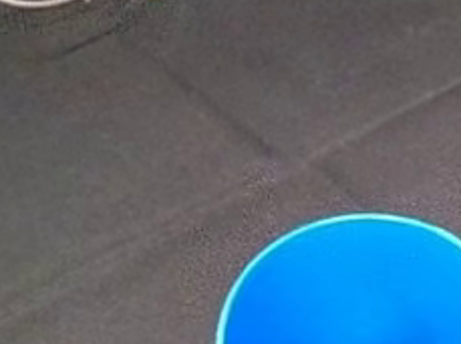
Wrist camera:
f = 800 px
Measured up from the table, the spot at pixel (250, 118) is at 0 inches.
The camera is 8 inches above the table.
